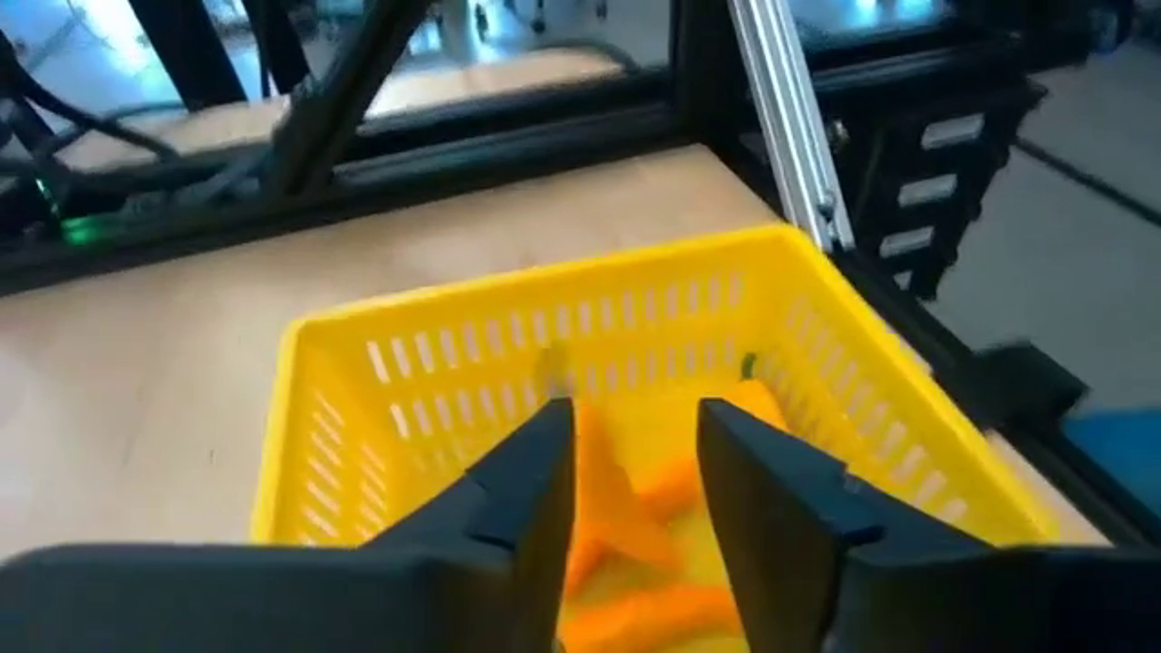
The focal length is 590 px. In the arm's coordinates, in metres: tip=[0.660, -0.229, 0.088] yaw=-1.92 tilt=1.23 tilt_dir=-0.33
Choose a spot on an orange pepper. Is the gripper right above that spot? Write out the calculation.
Orange pepper: pixel (655, 617)
Where the gripper would land: (640, 595)
Offset right in the image ≈ 0.003 m
Offset up in the image ≈ -0.006 m
Image right, in the arm's axes = (cos(yaw), sin(yaw)) = (cos(-1.92), sin(-1.92)) = (-0.342, -0.940)
Image up, in the arm's axes = (-sin(yaw), cos(yaw)) = (0.940, -0.342)
Move = offset right · image right + offset up · image up = 0.003 · (-0.342, -0.940) + (-0.006) · (0.940, -0.342) = (-0.007, -0.001) m
New position = tip + move = (0.660, -0.229) + (-0.007, -0.001) = (0.653, -0.230) m
Distance to move = √((-0.007)² + (-0.001)²) = 0.007 m
Lined up (within 0.02 m)? 0.007 < 0.02, so yes
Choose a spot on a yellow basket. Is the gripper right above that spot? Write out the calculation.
Yellow basket: pixel (405, 390)
Where the gripper would land: (640, 595)
Offset right in the image ≈ -0.068 m
Offset up in the image ≈ 0.055 m
Image right, in the arm's axes = (cos(yaw), sin(yaw)) = (cos(-1.92), sin(-1.92)) = (-0.342, -0.940)
Image up, in the arm's axes = (-sin(yaw), cos(yaw)) = (0.940, -0.342)
Move = offset right · image right + offset up · image up = -0.068 · (-0.342, -0.940) + 0.055 · (0.940, -0.342) = (0.075, 0.045) m
New position = tip + move = (0.660, -0.229) + (0.075, 0.045) = (0.735, -0.184) m
Distance to move = √(0.075² + 0.045²) = 0.087 m
Lined up (within 0.02 m)? 0.087 ≥ 0.02, so no
